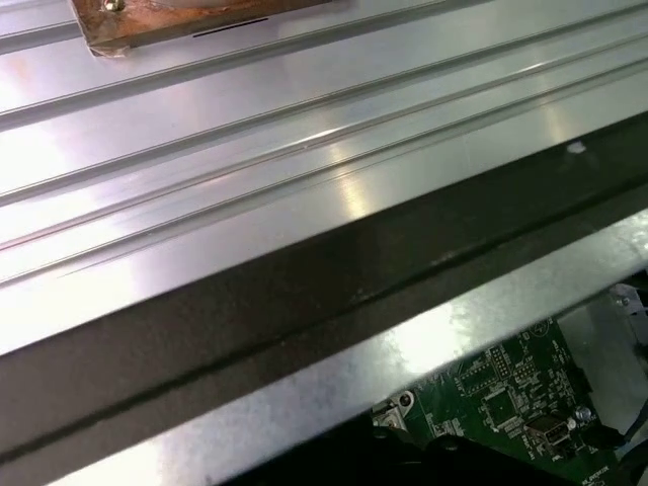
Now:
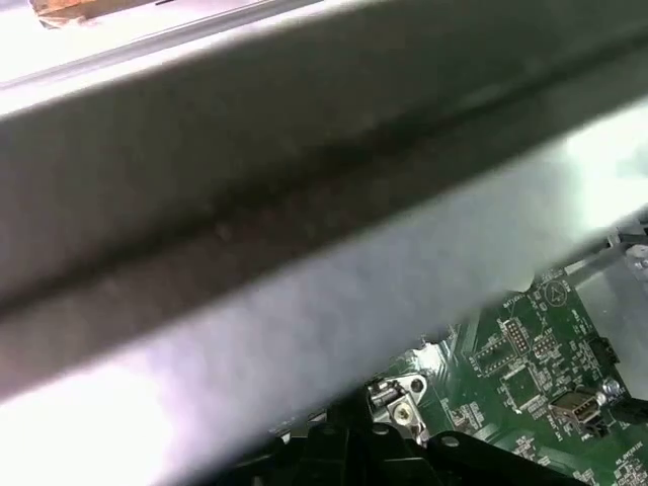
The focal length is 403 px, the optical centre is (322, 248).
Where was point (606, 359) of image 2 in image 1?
[581, 388]
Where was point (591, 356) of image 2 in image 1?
[567, 384]
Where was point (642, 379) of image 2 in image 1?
[613, 407]
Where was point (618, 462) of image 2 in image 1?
[584, 482]
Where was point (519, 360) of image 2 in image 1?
[500, 384]
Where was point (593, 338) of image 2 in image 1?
[570, 368]
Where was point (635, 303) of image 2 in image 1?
[614, 337]
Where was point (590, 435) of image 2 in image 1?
[560, 457]
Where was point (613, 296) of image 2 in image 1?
[593, 329]
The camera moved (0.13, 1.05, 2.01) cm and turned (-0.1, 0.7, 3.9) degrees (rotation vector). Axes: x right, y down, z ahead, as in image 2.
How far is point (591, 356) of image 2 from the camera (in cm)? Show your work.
In image 1: (567, 384)
Lens distortion: small
Corrected for the turn = (567, 384) rotated by (0.1, -0.7, -3.9) degrees = (569, 366)
Disparity in x = 569 - 591 = -22 px
Pixels from centre = 569 - 322 = 247 px
Depth = (focal length * move right - pixels from centre * move ahead) / disparity = (403 * 0.13 - 247 * 2.01) / (-22) = (52.39 - 496.47) / (-22) = -444.08 / (-22) = 20.2 cm
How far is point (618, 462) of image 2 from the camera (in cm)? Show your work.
In image 1: (584, 482)
Lens distortion: small
Corrected for the turn = (584, 482) rotated by (0.1, -0.7, -3.9) degrees = (592, 461)
Disparity in x = 592 - 618 = -26 px
Pixels from centre = 592 - 322 = 270 px
Depth = (focal length * move right - pixels from centre * move ahead) / disparity = (403 * 0.13 - 270 * 2.01) / (-26) = (52.39 - 542.7) / (-26) = -490.31 / (-26) = 18.9 cm
